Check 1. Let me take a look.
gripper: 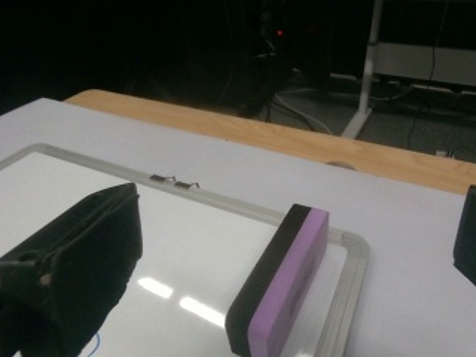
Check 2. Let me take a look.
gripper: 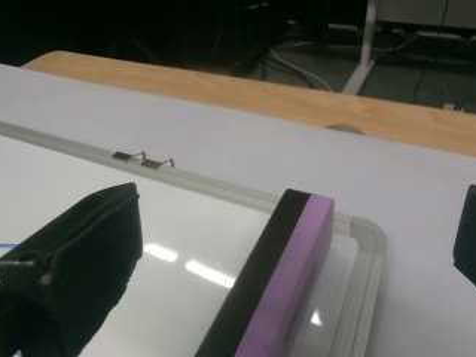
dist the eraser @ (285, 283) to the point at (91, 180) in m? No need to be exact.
0.21 metres

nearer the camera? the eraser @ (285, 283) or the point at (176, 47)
The eraser @ (285, 283)

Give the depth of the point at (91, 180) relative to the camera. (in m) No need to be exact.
0.29 metres

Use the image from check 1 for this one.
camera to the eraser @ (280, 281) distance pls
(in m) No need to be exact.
0.20 metres

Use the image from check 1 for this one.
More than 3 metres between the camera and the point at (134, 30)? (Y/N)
N

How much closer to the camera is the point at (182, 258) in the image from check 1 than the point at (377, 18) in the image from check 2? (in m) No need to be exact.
1.16 metres

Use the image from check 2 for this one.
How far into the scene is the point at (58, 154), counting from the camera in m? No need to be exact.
0.32 metres

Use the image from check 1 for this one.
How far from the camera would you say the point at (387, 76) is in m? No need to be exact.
1.60 metres

